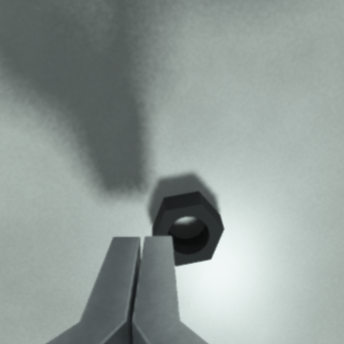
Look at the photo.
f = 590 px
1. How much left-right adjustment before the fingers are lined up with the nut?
Right: 1.2 cm
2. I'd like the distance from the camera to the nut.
15.4 cm
